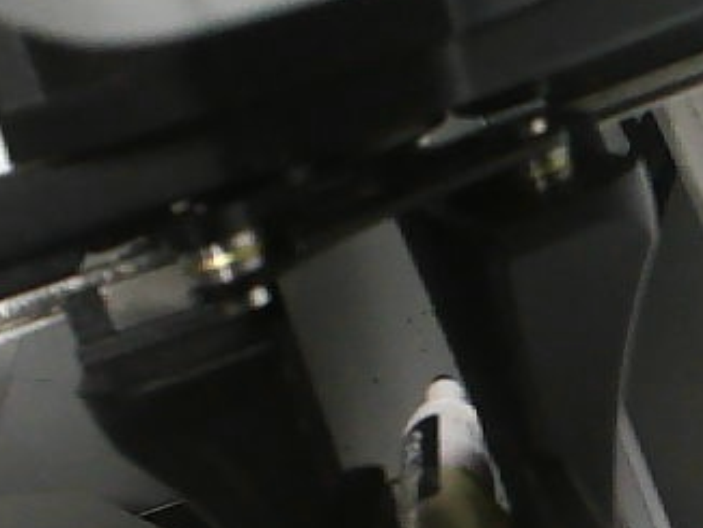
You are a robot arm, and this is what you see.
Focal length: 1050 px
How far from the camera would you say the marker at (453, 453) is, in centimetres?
12.3 cm

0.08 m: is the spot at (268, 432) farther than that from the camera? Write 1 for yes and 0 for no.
1

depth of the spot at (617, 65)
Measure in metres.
0.128 m

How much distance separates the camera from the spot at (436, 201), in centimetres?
13.7 cm

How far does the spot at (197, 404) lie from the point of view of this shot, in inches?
5.5 in

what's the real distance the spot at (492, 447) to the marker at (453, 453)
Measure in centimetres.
2.9 cm

